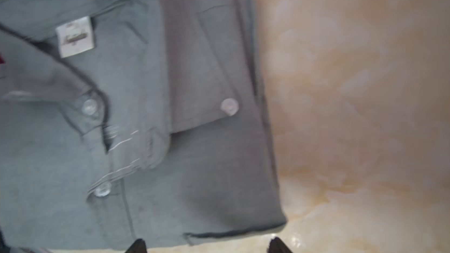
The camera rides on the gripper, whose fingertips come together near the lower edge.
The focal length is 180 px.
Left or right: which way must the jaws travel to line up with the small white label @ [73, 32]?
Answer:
left
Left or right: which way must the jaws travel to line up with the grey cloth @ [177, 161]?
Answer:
left
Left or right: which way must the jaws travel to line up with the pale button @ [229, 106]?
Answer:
right
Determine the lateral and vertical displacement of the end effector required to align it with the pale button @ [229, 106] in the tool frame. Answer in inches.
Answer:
right by 1 inch; up by 2 inches
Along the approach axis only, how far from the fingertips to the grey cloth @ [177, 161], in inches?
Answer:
about 2 inches
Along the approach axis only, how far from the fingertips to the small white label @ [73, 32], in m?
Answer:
about 0.11 meters
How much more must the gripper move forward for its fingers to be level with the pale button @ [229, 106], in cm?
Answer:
about 6 centimeters
